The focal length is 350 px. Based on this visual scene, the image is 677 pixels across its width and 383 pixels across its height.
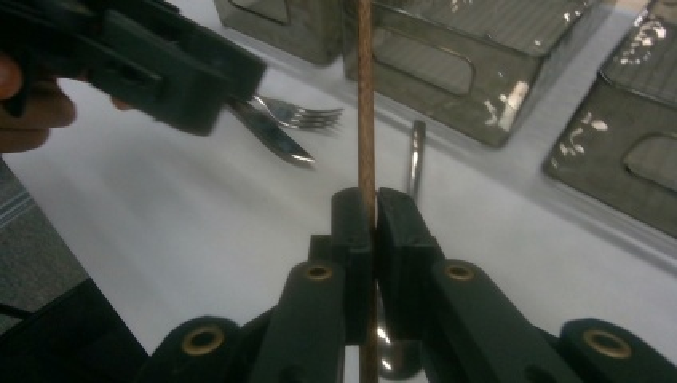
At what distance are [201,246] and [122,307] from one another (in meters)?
0.054

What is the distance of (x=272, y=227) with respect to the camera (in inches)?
8.81

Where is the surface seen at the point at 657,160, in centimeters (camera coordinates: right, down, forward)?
(16.7, -1.6, 18.0)

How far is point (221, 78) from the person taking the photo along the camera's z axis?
113 mm

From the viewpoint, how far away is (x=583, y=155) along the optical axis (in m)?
0.207

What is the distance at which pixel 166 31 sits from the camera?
0.168 m

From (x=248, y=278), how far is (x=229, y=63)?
0.400ft

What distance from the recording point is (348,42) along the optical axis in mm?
277

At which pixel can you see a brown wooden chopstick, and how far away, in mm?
(366, 94), 114 mm

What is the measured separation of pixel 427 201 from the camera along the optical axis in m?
0.229

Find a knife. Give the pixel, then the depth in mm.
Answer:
(272,139), 266 mm

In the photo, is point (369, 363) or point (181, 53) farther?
point (181, 53)

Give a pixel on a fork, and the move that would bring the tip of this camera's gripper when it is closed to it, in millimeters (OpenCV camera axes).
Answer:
(304, 117), offset (-36, -67, 169)

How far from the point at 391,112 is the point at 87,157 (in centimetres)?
24.4

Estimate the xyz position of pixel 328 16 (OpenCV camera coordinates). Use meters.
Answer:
(-0.008, -0.145, 0.286)

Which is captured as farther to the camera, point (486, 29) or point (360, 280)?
point (486, 29)

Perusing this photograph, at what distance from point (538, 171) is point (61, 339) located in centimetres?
42.5

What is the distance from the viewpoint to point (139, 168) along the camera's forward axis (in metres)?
0.261

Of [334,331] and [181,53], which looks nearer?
[334,331]

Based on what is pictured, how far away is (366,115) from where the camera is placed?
10.9 centimetres
